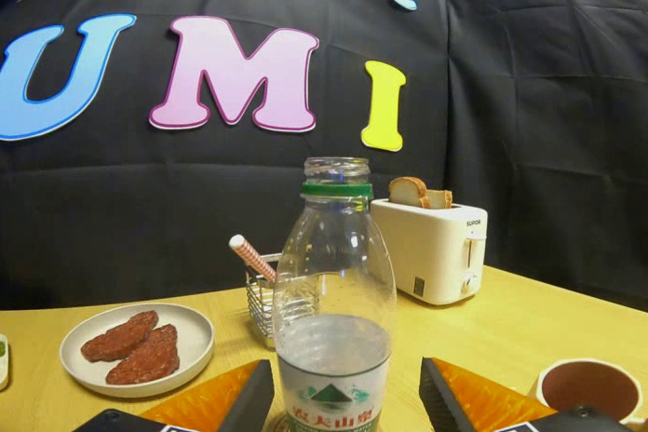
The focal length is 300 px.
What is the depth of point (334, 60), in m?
0.620
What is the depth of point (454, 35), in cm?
91.5
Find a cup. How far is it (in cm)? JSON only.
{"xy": [587, 381], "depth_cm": 13.3}
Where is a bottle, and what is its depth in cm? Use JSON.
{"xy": [333, 288], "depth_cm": 12.7}
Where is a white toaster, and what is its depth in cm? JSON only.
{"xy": [433, 236], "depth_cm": 43.4}
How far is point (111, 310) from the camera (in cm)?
30.8
